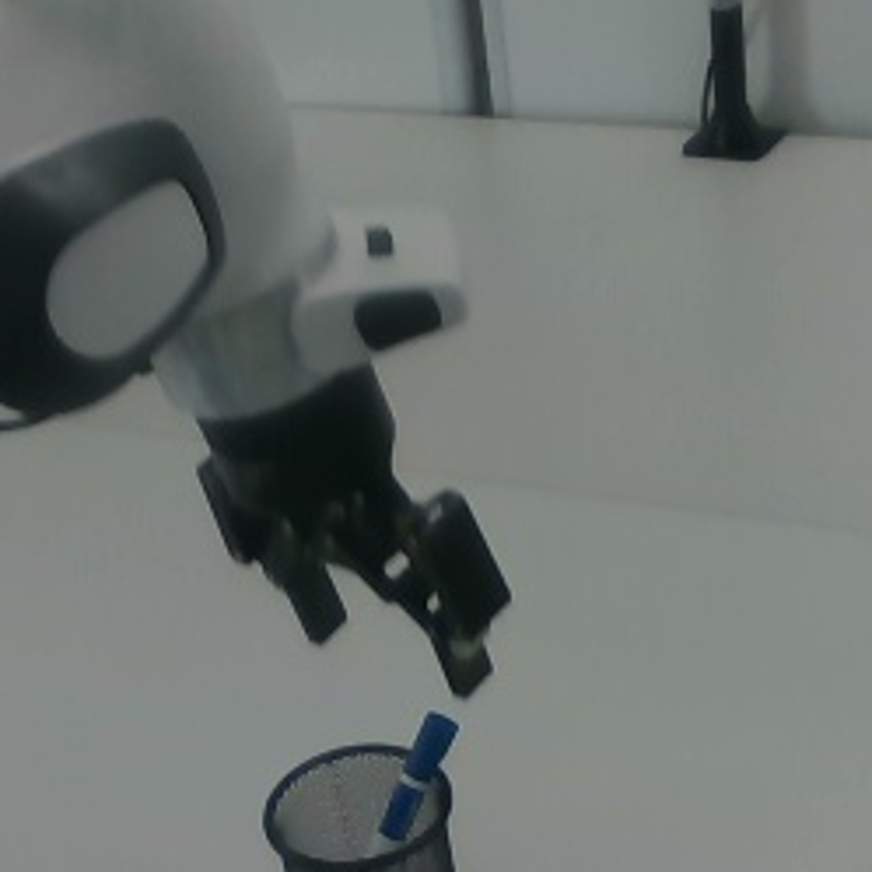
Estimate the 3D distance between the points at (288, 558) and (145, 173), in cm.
24.5
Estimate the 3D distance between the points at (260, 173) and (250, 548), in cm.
22.8
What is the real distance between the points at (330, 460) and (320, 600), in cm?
13.9
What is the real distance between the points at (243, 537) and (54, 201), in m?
0.275
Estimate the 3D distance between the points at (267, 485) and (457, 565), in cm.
8.3
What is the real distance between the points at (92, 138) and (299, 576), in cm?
28.8
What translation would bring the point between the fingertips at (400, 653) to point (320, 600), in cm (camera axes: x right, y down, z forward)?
-3.7, -2.3, 1.8
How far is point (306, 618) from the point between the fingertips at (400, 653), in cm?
4.8
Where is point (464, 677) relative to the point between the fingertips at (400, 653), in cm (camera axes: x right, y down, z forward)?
2.8, 0.9, -4.1
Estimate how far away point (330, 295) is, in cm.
79.6
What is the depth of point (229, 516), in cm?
94.1
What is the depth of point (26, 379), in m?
0.714
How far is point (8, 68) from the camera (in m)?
0.716
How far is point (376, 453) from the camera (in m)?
0.856
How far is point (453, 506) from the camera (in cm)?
85.1
